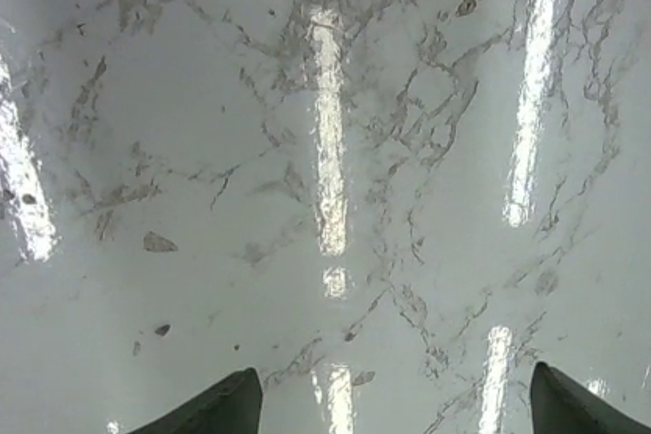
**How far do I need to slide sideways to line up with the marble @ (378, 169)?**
left: 0.005 meters

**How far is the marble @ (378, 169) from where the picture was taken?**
0.216 meters

